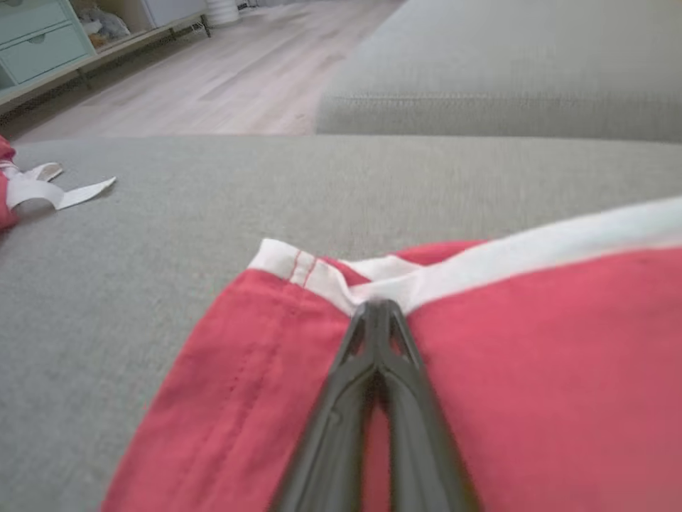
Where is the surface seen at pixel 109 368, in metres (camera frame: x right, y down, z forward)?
(-0.081, 0.039, 0.125)

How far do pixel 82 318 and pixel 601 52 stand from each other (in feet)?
1.655

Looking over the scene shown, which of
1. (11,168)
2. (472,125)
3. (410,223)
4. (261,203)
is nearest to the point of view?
(410,223)

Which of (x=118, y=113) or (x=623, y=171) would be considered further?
(x=118, y=113)

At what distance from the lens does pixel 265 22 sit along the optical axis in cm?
274.4

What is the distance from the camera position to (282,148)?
10.03 inches

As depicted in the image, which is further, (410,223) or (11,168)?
(11,168)

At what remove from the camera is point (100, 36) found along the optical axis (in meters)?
2.108

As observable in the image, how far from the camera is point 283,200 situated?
0.624 feet

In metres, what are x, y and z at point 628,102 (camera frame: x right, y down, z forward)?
(0.287, -0.156, 0.331)

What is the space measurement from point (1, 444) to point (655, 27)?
2.166ft

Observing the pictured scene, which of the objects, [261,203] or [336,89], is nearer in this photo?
[261,203]

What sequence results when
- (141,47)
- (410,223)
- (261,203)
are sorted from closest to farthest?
1. (410,223)
2. (261,203)
3. (141,47)

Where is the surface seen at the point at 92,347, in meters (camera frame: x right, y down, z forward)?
(-0.092, 0.034, 0.135)

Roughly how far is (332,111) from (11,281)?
374 mm

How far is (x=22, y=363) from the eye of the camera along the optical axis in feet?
0.448

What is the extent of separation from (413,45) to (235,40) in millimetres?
2417

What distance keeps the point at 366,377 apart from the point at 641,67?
45.4 cm

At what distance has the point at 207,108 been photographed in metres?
1.531

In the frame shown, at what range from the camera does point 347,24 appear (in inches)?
90.63

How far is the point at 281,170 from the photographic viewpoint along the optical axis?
223 millimetres

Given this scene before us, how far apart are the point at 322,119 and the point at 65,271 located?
0.365 m

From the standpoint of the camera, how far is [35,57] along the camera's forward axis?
1.715 m
